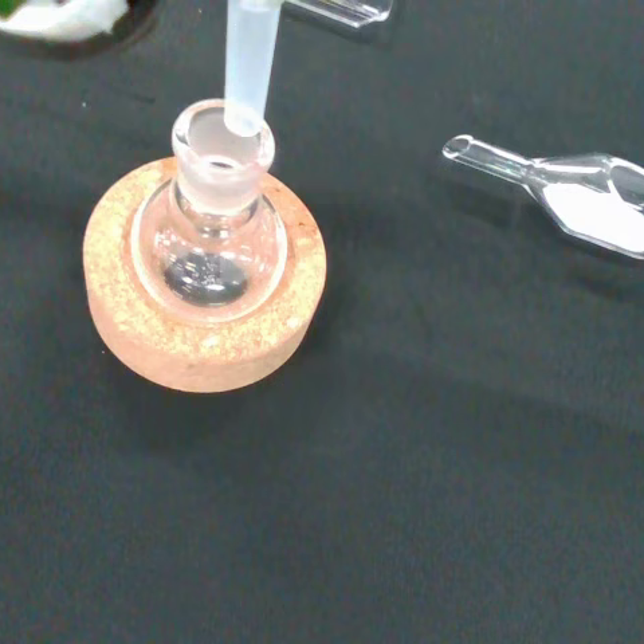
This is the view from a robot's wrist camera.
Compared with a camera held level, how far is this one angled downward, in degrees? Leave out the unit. 63
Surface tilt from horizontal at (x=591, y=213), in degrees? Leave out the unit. 33
